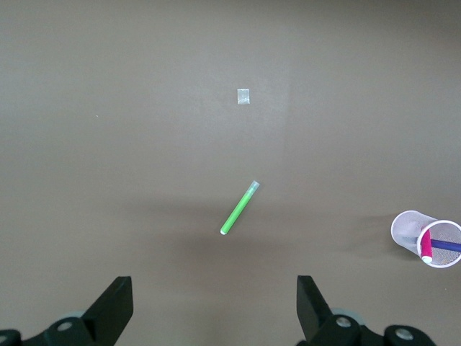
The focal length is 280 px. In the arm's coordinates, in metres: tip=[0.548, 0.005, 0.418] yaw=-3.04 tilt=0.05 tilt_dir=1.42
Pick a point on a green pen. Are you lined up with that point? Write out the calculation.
Green pen: pixel (255, 184)
Where the gripper would land: (230, 178)
Error right in the picture ~ 0.051 m
Error up in the picture ~ -0.012 m
Picture right, in the arm's axes = (cos(yaw), sin(yaw)) = (cos(-3.04), sin(-3.04)) = (-0.995, -0.101)
Picture up, in the arm's axes = (-sin(yaw), cos(yaw)) = (0.101, -0.995)
Move = error right * picture right + error up * picture up = 0.051 * (-0.995, -0.101) + (-0.012) * (0.101, -0.995) = (-0.052, 0.007) m
Target = tip + move = (0.548, 0.005) + (-0.052, 0.007) = (0.496, 0.012) m
Distance to move = sqrt((-0.052)**2 + 0.007**2) = 0.052 m
Lined up (within 0.02 m)? 0.052 >= 0.02, so no
